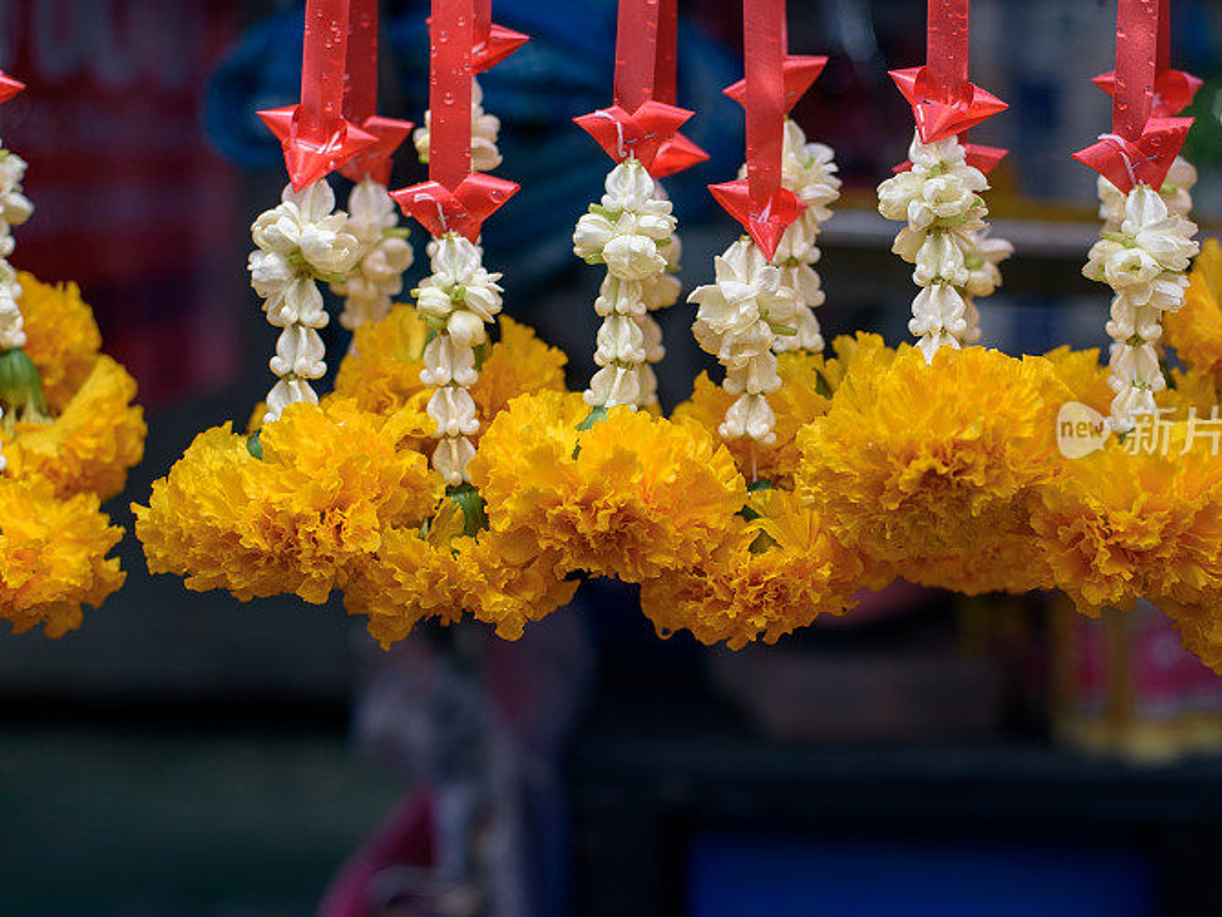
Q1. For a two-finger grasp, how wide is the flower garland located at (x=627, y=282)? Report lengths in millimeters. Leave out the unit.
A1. 27

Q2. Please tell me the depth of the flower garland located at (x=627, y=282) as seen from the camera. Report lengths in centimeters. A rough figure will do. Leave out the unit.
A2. 53

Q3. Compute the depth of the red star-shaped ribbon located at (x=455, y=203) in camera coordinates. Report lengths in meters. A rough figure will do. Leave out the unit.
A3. 0.53

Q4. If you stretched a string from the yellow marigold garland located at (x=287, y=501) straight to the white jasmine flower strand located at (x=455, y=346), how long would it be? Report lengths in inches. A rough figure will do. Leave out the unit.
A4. 2

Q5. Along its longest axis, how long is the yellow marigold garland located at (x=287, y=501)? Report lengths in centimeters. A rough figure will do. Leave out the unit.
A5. 7

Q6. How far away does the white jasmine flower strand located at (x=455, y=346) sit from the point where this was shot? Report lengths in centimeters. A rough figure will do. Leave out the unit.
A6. 53

